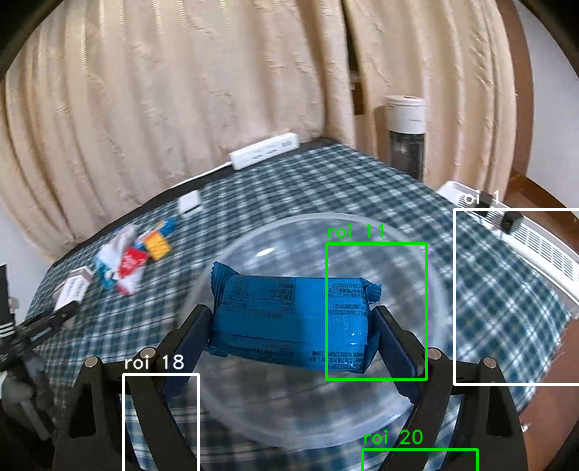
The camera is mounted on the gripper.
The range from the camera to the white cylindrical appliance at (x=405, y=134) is 499 mm.
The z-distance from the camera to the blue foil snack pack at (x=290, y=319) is 102 mm.
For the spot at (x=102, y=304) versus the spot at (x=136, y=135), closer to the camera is the spot at (x=102, y=304).
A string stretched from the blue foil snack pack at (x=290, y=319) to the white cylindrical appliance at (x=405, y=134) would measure 613 mm.
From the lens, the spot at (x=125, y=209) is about 547 mm away.
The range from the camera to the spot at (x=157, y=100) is 391 mm.
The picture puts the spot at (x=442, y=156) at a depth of 684 mm.
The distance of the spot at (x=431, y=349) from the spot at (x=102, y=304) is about 429 mm.
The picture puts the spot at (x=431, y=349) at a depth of 67 mm.
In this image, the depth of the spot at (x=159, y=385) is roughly 54 mm.
